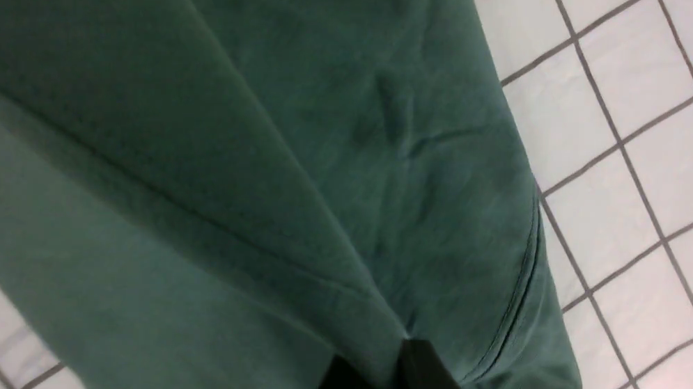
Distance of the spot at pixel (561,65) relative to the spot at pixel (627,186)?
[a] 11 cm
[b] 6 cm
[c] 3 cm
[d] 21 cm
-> [b] 6 cm
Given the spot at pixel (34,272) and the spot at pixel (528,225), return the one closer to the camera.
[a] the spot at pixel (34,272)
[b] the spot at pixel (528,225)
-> [a] the spot at pixel (34,272)
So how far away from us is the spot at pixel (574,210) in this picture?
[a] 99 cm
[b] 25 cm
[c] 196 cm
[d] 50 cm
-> [b] 25 cm
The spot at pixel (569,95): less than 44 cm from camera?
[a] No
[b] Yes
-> [b] Yes
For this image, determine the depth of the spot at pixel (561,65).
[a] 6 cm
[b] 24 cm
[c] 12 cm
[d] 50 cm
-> [b] 24 cm
